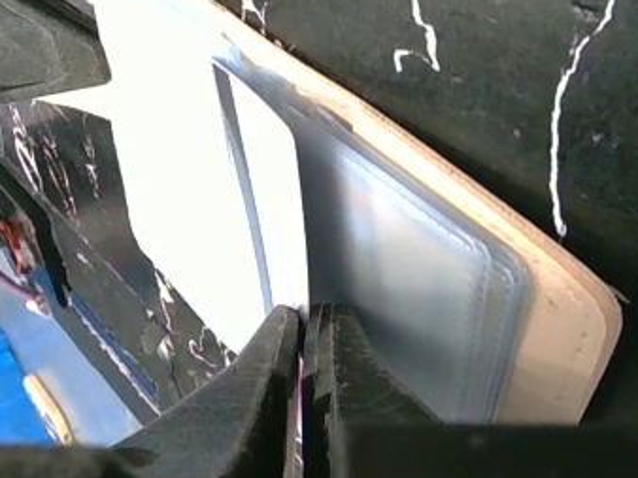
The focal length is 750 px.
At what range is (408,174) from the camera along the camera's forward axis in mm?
125

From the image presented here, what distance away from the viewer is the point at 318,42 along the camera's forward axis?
0.136m

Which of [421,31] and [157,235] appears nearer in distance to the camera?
[421,31]

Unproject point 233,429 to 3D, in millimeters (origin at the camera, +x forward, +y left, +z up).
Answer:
(82, 9, -21)

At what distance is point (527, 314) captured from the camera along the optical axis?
0.113m

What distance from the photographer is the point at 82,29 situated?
8.04 inches

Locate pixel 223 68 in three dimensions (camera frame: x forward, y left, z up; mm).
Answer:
(157, 20, 36)

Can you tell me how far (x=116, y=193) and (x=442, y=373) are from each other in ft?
0.559

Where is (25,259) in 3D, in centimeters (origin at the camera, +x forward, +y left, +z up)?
(44.5, 17.3, -1.2)

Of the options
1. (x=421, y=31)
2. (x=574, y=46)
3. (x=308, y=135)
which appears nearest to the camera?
(x=574, y=46)

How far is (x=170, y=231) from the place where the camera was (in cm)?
21.6

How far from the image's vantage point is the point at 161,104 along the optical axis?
0.188 m

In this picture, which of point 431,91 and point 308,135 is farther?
point 308,135

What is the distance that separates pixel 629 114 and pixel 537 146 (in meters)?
0.016

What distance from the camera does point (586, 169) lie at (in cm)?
10.0

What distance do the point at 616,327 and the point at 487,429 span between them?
78 millimetres

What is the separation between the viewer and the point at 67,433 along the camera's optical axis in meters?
0.724

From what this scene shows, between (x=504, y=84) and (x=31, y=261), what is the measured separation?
0.387 metres

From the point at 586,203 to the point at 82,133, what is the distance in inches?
8.45

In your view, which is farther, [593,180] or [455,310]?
[455,310]

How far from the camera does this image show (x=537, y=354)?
0.379 feet

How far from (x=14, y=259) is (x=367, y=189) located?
0.388 metres

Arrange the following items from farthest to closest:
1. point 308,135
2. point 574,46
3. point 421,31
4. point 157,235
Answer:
point 157,235, point 308,135, point 421,31, point 574,46
